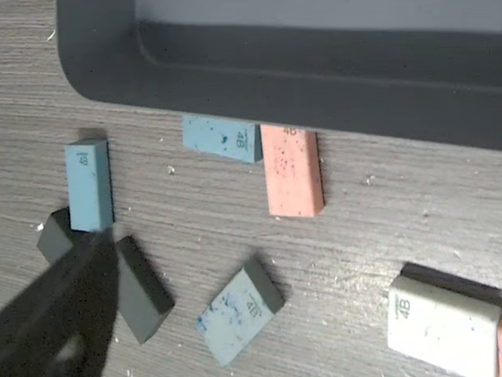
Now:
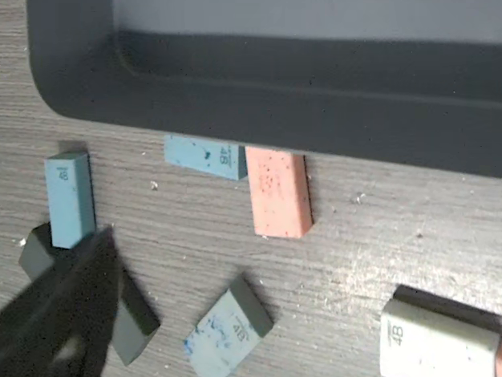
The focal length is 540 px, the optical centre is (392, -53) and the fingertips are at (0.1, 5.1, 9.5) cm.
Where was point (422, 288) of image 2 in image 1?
[428, 264]
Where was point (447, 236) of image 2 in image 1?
[453, 215]
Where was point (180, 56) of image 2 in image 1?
[199, 46]
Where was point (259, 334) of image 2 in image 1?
[271, 310]
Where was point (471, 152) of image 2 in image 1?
[476, 130]
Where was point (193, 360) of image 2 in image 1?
[207, 337]
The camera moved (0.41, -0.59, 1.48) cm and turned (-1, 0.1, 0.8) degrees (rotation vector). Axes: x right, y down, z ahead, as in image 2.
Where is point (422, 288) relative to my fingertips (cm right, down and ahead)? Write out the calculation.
Match in image 1: (428, 264)
Lens distortion: small
Corrected for the turn = (428, 264) rotated by (1, -0.1, -0.8) degrees = (431, 251)
Parallax in y = 251 - 288 = -37 px
Pixels from centre = 251 - (-53) = 304 px
Depth = (focal length * move down - pixels from centre * move ahead) / parallax = (540 * (-0.59) - 304 * 1.48) / (-37) = (-318.6 - 449.92) / (-37) = -768.52 / (-37) = 20.8 cm
Right of the camera: about 1.2 cm
Down from the camera: about 12.2 cm
From the fingertips = (right, down, depth) - fingertips = (1.2, 12.2, 20.8) - (0.1, 5.1, 9.5) = (1.1, 7.1, 11.3) cm
Between the fingers? no
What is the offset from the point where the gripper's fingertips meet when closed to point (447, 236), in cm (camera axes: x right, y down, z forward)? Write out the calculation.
Match in image 1: (453, 215)
Lens distortion: small
Corrected for the turn = (453, 215) rotated by (1, -0.1, -0.8) degrees = (455, 202)
Parallax in y = 202 - 236 = -34 px
Pixels from centre = 202 - (-53) = 255 px
Depth = (focal length * move down - pixels from centre * move ahead) / parallax = (540 * (-0.59) - 255 * 1.48) / (-34) = (-318.6 - 377.4) / (-34) = -696 / (-34) = 20.5 cm
Right of the camera: about 2.1 cm
Down from the camera: about 10.2 cm
From the fingertips = (right, down, depth) - fingertips = (2.1, 10.2, 20.5) - (0.1, 5.1, 9.5) = (2.0, 5.1, 11.0) cm
Between the fingers? no
